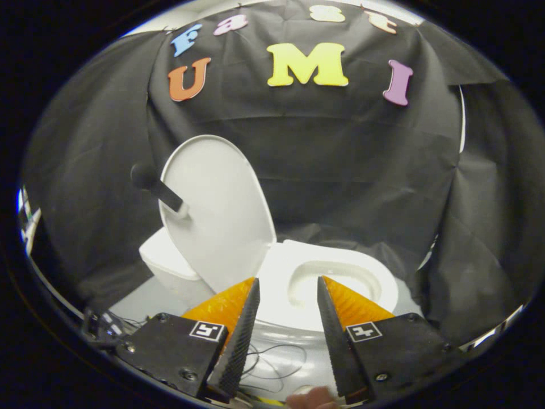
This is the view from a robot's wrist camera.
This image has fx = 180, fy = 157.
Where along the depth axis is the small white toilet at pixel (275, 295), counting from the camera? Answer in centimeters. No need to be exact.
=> 41 centimeters
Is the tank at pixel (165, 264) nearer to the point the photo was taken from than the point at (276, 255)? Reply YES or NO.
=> YES
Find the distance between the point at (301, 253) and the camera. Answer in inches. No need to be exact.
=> 22 inches
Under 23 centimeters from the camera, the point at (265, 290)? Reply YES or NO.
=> NO
